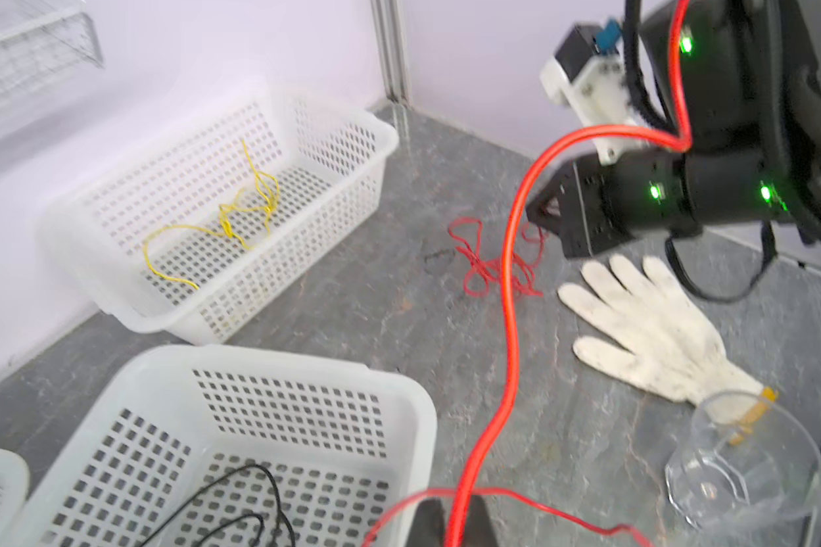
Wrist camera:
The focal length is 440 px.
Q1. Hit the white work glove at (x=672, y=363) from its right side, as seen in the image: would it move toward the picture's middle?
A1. yes

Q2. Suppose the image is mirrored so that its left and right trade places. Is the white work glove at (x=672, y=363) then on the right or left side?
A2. left

